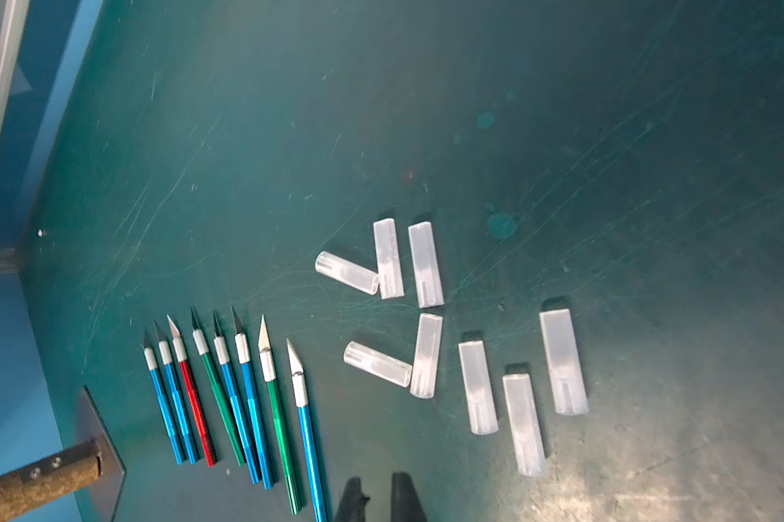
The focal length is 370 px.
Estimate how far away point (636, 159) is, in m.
0.140
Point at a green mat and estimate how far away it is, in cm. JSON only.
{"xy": [640, 155], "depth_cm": 13.9}
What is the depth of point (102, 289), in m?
0.444
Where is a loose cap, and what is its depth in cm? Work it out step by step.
Location: (424, 264)
Opposite edges: (419, 223), (431, 306)
Size in pixels = sqrt((431 - 419)^2 + (306 - 223)^2) = 84 px
Actual size: about 4.0 cm
Depth = focal length * actual size / size in pixels = 370 * 4.0 / 84 = 17.6 cm
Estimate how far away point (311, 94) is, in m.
0.227
